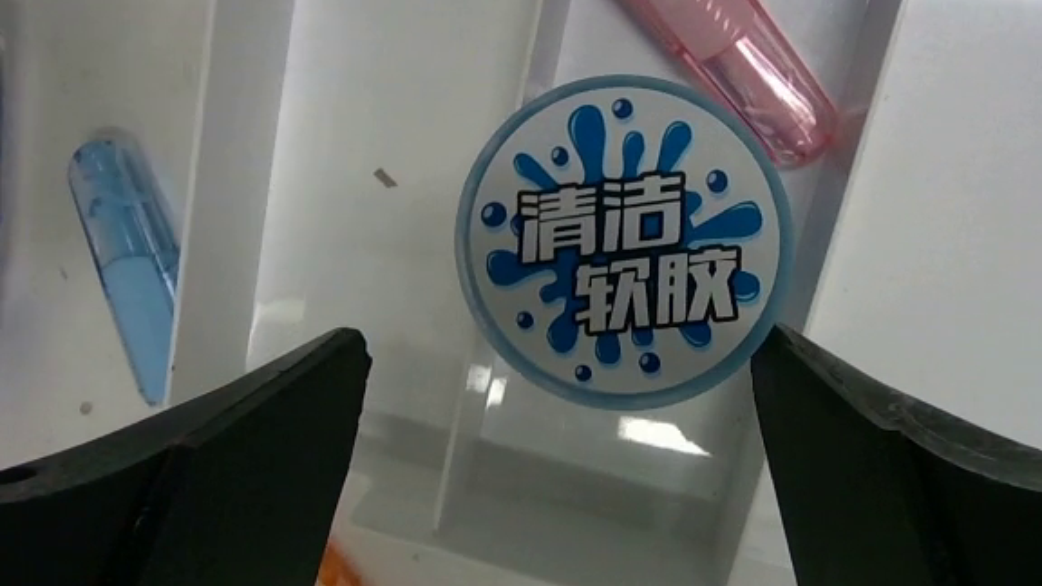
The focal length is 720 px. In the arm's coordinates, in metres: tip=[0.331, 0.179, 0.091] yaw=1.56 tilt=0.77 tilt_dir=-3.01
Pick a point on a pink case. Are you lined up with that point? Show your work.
Pink case: pixel (710, 11)
Where the gripper would land if lowered straight down: (557, 340)
Gap right in the picture ≈ 0.033 m
Gap up in the picture ≈ 0.075 m
Picture right, in the arm's axes = (cos(yaw), sin(yaw)) = (cos(1.56), sin(1.56)) = (0.011, 1.000)
Picture up, in the arm's axes = (-sin(yaw), cos(yaw)) = (-1.000, 0.011)
Move = gap right × picture right + gap up × picture up = 0.033 × (0.011, 1.000) + 0.075 × (-1.000, 0.011) = (-0.075, 0.034) m
Target = tip + move = (0.331, 0.179) + (-0.075, 0.034) = (0.256, 0.213) m
Length of the move = √((-0.075)² + 0.034²) = 0.082 m
Lined up (within 0.02 m)? 0.082 ≥ 0.02, so no
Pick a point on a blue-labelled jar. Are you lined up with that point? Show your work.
Blue-labelled jar: pixel (625, 261)
Where the gripper would land if lowered straight down: (557, 340)
Gap right in the picture ≈ 0.015 m
Gap up in the picture ≈ 0.017 m
Picture right, in the arm's axes = (cos(yaw), sin(yaw)) = (cos(1.56), sin(1.56)) = (0.011, 1.000)
Picture up, in the arm's axes = (-sin(yaw), cos(yaw)) = (-1.000, 0.011)
Move = gap right × picture right + gap up × picture up = 0.015 × (0.011, 1.000) + 0.017 × (-1.000, 0.011) = (-0.017, 0.015) m
Target = tip + move = (0.331, 0.179) + (-0.017, 0.015) = (0.314, 0.194) m
Length of the move = √((-0.017)² + 0.015²) = 0.023 m
Lined up (within 0.02 m)? 0.023 ≥ 0.02, so no
